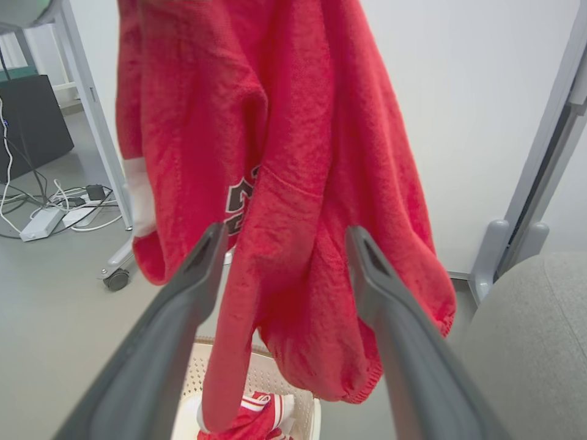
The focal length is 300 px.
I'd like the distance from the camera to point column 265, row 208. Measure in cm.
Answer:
about 12.5 centimetres
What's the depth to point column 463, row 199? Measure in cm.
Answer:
about 63.8 centimetres
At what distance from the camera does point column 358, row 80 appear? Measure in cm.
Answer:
about 11.3 centimetres
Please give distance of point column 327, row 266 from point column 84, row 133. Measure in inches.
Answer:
about 99.5 inches
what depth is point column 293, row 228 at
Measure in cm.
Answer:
about 12.7 centimetres
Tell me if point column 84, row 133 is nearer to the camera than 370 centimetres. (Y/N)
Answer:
Y
